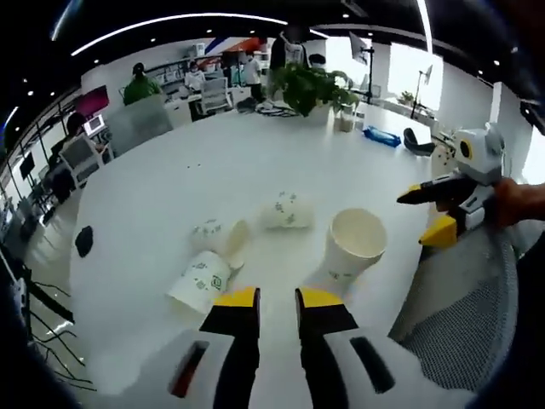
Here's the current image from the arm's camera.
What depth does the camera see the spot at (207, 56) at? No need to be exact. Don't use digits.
one hundred twenty-nine inches

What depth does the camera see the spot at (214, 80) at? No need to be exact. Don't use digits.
eighty-seven inches

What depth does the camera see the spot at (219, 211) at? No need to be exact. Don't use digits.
fourteen inches

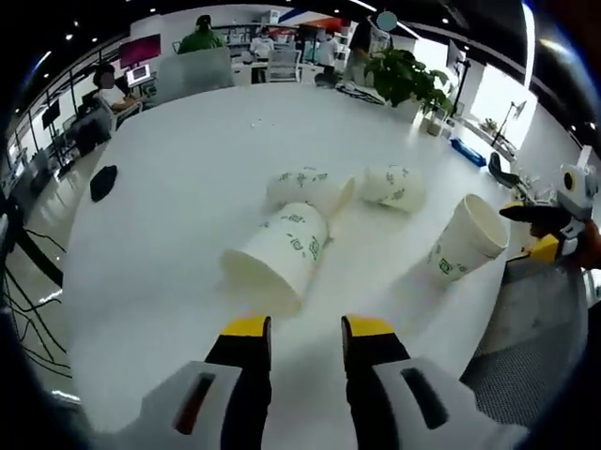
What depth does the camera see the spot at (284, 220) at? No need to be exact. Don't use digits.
six inches

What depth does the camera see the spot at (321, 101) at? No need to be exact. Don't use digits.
twenty-four inches

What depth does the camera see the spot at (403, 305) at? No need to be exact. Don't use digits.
seven inches

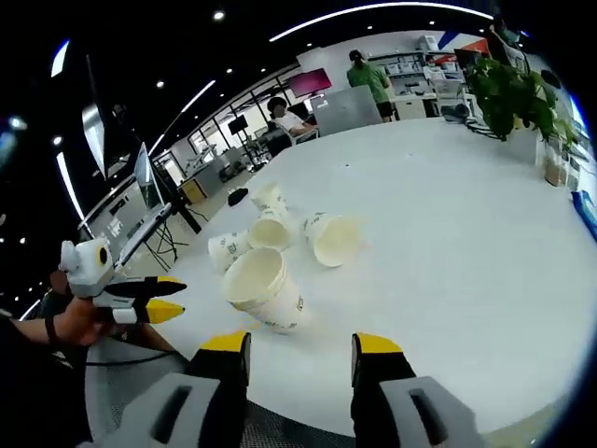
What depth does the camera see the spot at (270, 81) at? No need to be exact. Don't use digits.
one hundred fifty-six inches

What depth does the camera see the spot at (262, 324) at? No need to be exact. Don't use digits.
ten inches

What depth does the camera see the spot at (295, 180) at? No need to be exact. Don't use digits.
twenty-four inches

